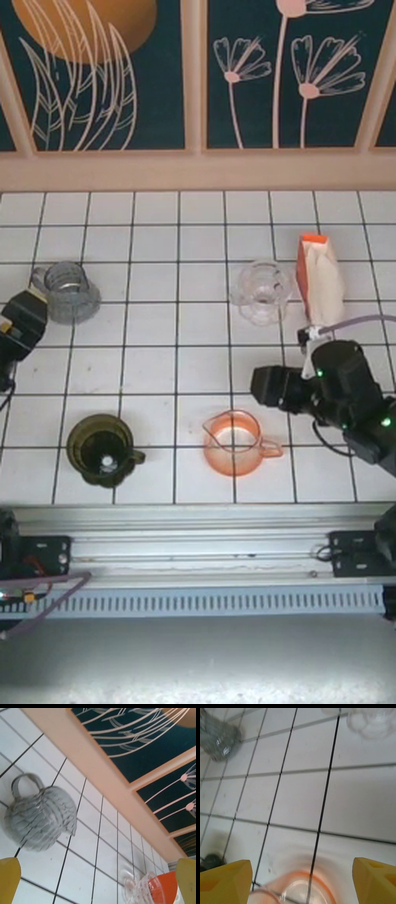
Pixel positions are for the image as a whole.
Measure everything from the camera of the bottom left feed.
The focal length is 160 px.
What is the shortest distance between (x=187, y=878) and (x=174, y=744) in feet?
1.655

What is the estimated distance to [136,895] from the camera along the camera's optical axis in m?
0.449

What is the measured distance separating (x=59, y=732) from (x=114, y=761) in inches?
7.63

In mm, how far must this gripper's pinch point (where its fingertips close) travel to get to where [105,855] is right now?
400

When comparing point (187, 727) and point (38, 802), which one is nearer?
point (38, 802)

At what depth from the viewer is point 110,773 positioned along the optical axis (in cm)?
57.5

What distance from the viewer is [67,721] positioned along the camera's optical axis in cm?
47.1

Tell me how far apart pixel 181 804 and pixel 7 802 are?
611mm

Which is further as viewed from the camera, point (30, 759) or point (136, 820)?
point (136, 820)

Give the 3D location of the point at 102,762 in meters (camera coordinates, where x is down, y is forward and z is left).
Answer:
(-0.147, 0.551, -0.016)

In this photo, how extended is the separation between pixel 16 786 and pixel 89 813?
25.4 centimetres

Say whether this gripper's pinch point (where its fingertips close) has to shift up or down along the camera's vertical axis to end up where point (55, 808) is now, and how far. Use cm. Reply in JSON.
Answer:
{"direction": "up", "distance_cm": 3.1}

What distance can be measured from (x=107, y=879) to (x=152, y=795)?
14.22 inches

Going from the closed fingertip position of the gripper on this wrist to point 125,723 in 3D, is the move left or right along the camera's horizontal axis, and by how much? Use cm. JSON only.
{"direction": "right", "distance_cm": 8.1}

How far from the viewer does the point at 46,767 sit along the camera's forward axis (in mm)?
435

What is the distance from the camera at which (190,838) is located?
0.783m

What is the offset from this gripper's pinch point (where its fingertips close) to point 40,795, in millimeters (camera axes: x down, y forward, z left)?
(-50, 153, 88)

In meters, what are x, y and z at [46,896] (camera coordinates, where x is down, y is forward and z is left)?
(0.159, 0.279, 0.091)

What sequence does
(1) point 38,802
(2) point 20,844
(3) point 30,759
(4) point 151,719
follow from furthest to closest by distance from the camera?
(4) point 151,719
(3) point 30,759
(2) point 20,844
(1) point 38,802

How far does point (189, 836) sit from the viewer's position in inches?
30.30

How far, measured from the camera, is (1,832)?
10.45 inches

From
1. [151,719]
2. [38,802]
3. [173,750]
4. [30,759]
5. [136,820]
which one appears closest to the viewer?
[38,802]

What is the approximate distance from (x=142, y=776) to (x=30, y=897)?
48.7 cm

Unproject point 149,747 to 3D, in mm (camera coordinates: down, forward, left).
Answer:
(-182, 506, -160)

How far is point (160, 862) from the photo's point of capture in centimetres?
83.0

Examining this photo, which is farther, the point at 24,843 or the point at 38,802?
the point at 24,843

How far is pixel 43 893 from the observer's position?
0.911 feet
